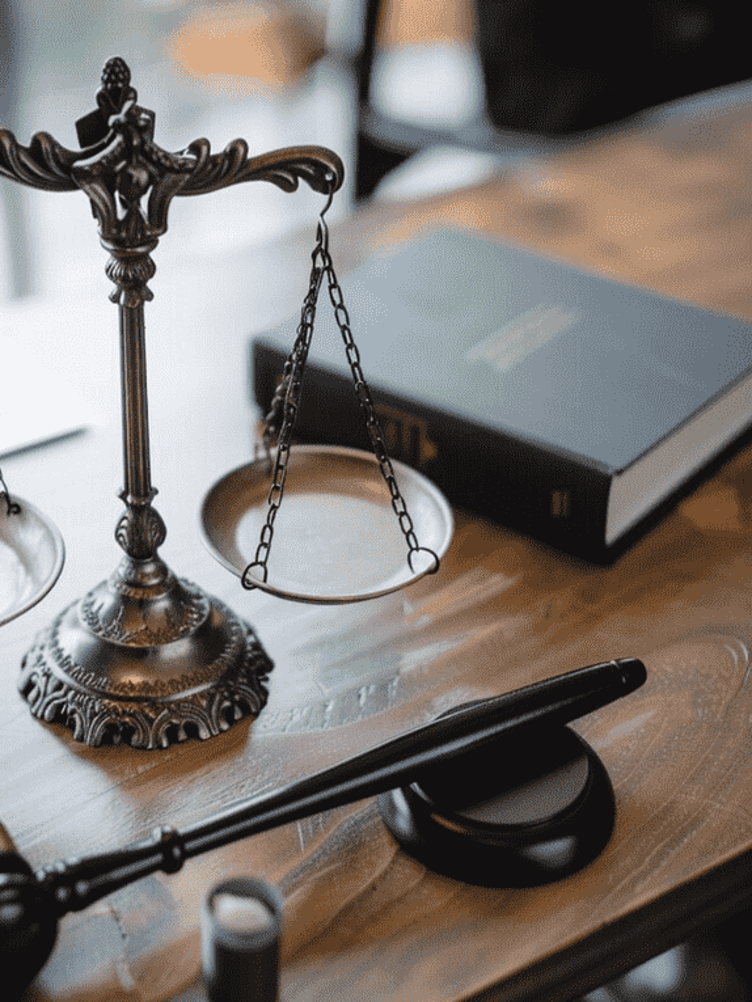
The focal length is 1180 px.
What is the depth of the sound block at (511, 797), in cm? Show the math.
Endpoints: (400, 848), (609, 776)
True span ≈ 11.3 cm
Span in pixels = √((609 − 400)² + (848 − 776)²) = 221 px
Distance = focal length × true span / span in pixels = 1180 × 11.3 / 221 = 60.3 cm
